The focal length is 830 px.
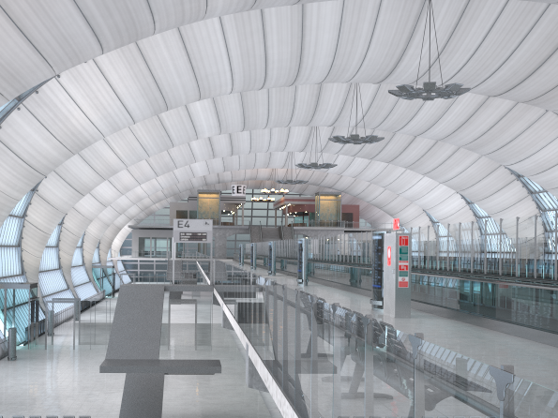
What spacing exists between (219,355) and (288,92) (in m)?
22.4

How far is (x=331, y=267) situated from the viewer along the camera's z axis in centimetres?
3313

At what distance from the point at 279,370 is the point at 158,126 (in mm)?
55999

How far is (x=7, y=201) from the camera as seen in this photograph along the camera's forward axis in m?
47.0

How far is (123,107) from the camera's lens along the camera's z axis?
152 feet

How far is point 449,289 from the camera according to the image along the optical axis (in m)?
18.2

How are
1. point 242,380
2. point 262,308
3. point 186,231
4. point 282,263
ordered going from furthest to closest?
point 282,263, point 242,380, point 186,231, point 262,308

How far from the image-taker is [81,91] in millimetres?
43684

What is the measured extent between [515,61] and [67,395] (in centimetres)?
3027

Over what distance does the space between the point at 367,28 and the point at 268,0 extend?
13.3m

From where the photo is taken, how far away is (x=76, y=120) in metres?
45.4

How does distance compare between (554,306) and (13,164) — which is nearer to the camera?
(554,306)

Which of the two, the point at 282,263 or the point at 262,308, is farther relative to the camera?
the point at 282,263

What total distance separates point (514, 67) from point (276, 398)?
140ft

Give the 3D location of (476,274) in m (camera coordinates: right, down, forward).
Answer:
(4.72, 1.57, 20.11)

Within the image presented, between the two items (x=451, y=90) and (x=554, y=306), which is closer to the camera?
(x=554, y=306)

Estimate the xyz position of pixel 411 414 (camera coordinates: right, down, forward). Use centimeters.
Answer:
(56, 87, 352)

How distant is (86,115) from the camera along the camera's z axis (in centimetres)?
4547

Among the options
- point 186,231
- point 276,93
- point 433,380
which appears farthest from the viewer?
point 276,93

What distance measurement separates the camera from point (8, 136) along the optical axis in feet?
143

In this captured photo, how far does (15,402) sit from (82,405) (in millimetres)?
2838

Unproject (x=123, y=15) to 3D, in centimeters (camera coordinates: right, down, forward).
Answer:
(-547, -679, 2918)

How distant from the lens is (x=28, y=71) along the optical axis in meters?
29.7
